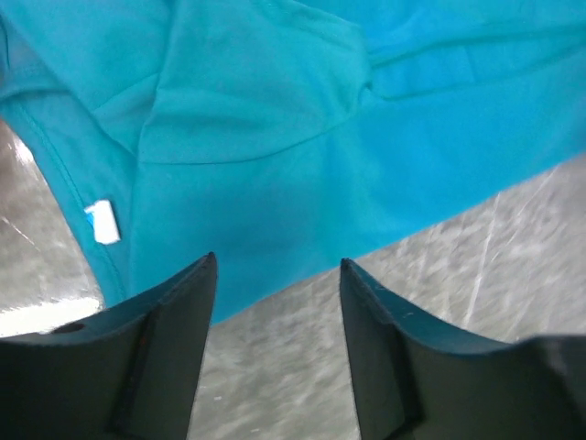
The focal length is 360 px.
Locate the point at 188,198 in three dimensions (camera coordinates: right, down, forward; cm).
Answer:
(-6.9, -1.6, 23.9)

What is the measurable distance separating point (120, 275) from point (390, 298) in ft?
0.624

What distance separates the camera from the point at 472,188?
340 millimetres

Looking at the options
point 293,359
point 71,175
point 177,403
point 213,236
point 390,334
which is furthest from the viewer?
point 293,359

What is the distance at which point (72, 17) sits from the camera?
203mm

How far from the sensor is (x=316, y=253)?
281 millimetres

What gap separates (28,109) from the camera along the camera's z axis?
0.203m

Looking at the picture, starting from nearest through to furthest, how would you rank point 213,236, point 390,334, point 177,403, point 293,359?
point 390,334, point 177,403, point 213,236, point 293,359

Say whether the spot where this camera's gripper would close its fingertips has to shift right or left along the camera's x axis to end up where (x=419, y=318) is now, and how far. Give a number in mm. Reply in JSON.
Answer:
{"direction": "right", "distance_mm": 37}

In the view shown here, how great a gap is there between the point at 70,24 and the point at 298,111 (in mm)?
147

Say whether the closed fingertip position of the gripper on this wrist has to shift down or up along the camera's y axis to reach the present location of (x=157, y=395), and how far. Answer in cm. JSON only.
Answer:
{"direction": "down", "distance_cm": 2.4}

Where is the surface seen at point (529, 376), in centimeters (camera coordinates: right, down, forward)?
(2.4, 1.6, 3.6)

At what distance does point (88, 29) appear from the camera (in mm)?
206

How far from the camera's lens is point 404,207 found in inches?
12.15

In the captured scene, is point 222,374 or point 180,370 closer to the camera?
point 180,370

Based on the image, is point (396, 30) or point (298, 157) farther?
point (396, 30)

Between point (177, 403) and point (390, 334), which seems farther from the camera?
point (177, 403)

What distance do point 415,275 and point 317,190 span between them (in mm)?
130

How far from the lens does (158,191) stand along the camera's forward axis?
0.758 ft

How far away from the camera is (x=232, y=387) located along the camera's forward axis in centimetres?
26.8

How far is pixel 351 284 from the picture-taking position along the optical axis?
0.407ft

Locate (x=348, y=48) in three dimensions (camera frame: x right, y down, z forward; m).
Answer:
(0.040, -0.124, 0.254)

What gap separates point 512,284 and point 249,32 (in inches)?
14.10

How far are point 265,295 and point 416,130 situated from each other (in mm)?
188

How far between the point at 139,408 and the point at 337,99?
23.8 cm

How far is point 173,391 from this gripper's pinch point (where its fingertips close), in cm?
6.5

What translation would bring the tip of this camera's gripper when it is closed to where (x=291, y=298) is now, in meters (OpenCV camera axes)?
(0.006, 0.042, 0.131)
